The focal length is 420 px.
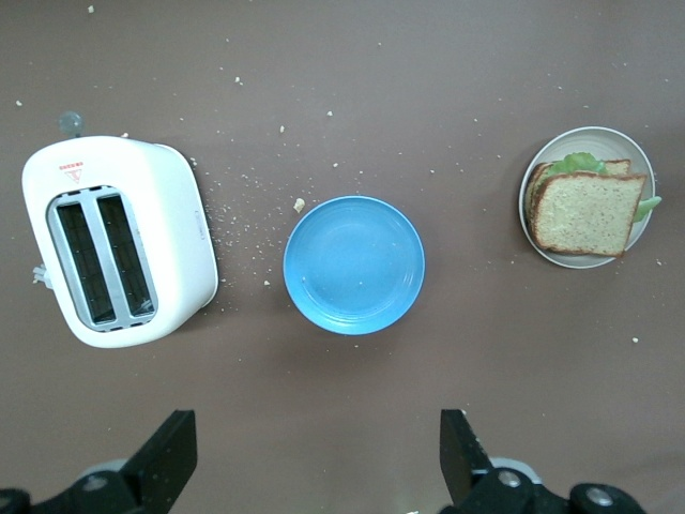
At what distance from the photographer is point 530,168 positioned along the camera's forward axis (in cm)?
58.1

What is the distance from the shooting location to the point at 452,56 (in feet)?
1.844

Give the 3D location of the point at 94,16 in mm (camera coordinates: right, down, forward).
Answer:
(-324, -315, 529)

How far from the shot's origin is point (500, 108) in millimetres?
578

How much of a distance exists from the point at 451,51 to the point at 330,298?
38.0cm

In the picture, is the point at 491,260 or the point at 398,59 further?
the point at 491,260

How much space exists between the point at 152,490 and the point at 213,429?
57.7cm

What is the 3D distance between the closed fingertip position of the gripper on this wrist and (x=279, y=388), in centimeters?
49.4

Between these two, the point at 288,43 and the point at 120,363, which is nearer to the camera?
the point at 288,43

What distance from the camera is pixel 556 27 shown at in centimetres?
56.3

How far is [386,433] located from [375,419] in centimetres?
3.1

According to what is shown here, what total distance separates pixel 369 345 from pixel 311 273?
142mm

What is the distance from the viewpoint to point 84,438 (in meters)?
0.629

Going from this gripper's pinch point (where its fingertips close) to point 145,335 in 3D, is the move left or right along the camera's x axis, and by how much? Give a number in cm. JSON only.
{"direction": "left", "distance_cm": 20.4}

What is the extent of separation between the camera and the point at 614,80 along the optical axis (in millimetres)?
580

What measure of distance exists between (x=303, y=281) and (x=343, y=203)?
0.401 feet

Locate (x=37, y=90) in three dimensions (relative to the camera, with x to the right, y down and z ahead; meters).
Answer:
(-0.405, -0.225, 0.541)

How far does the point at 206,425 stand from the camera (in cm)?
63.6

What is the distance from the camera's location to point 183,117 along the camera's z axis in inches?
21.91

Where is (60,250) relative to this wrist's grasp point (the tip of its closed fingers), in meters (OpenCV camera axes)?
(-0.284, -0.074, 0.259)

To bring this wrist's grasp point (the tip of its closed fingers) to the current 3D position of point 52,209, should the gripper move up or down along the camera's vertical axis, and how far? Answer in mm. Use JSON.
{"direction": "up", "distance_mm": 115}

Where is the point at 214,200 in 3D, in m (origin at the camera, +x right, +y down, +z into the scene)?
(-0.184, -0.085, 0.578)

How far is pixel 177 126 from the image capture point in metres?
0.558

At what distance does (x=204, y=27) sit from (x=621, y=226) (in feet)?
2.014
